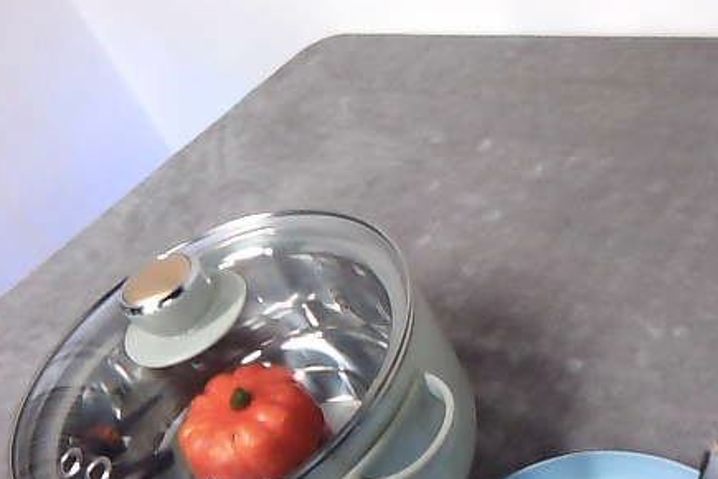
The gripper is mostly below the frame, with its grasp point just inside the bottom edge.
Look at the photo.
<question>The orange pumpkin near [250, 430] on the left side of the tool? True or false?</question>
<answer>true</answer>
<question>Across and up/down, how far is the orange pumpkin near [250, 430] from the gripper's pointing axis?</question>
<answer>10.7 centimeters to the left; 13.2 centimeters down</answer>
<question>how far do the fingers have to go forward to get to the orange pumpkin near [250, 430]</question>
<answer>25.1 centimeters</answer>
